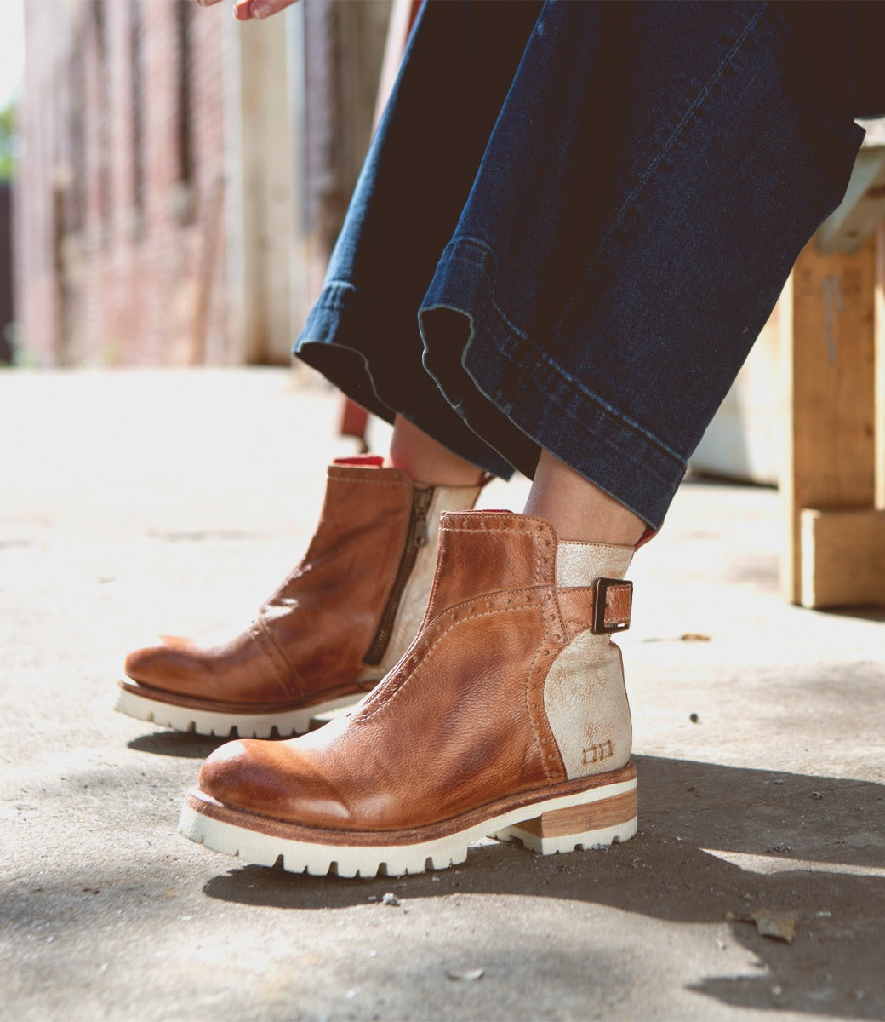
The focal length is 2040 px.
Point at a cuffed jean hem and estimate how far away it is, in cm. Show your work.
Location: (533, 390)
Endpoints: (427, 292), (664, 513)
Size in the image = √((664 - 427)² + (513 - 292)²) = 324 px
True size ≈ 20.4 cm
Depth = focal length · true size / size in the image = 2040 · 20.4 / 324 = 128.4 cm
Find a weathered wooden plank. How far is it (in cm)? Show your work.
Location: (827, 392)
Endpoints: (799, 599), (836, 254)
Size in the image = √((836 - 799)² + (599 - 254)²) = 347 px
True size ≈ 35.1 cm
Depth = focal length · true size / size in the image = 2040 · 35.1 / 347 = 206.4 cm
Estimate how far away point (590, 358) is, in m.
1.280
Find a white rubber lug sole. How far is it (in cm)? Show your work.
Location: (430, 849)
Endpoints: (191, 840), (635, 822)
Size in the image = √((635 - 191)² + (840 - 822)²) = 444 px
True size ≈ 27.7 cm
Depth = focal length · true size / size in the image = 2040 · 27.7 / 444 = 127.3 cm
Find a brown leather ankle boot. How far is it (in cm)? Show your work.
Location: (455, 722)
Endpoints: (247, 860), (630, 603)
Size in the image = √((630 - 247)² + (860 - 603)²) = 461 px
True size ≈ 29.3 cm
Depth = focal length · true size / size in the image = 2040 · 29.3 / 461 = 129.7 cm
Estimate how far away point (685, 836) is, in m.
1.326
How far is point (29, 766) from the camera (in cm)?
147.8
